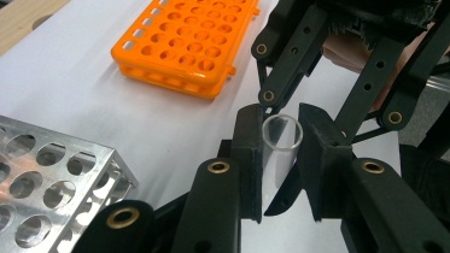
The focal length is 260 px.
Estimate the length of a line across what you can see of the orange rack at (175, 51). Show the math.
Real span: about 12.6 cm
Edge pixels: (147, 7), (239, 42)
Span in the image = sqrt((239 - 147)^2 + (42 - 7)^2) = 98 px
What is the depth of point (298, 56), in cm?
13.1
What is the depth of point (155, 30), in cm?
31.0
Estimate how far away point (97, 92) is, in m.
0.31
